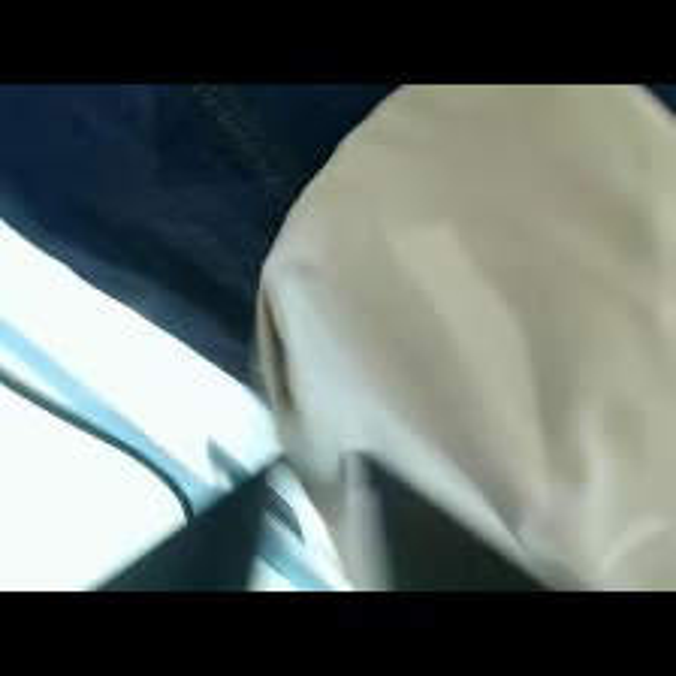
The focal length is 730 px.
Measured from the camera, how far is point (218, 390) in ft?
0.861

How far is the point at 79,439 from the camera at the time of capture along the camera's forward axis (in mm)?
261

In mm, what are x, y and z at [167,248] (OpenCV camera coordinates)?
(-49, -33, 241)

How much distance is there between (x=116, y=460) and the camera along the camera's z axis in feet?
0.872

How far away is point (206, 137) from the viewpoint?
9.08 inches

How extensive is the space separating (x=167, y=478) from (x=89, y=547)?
1.59 inches

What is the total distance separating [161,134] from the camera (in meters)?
0.228

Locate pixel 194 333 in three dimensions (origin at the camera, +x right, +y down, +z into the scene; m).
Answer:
(-0.042, -0.006, 0.253)

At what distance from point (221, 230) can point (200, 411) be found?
2.65 inches

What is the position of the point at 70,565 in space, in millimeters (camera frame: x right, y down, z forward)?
(-93, 82, 275)

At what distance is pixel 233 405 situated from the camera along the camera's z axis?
0.265 metres

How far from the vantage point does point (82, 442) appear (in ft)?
0.858

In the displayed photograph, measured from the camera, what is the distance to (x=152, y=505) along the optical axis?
0.898 ft

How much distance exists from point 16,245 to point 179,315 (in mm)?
57

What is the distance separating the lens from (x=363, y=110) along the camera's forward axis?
0.234 meters

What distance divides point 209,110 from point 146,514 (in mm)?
149
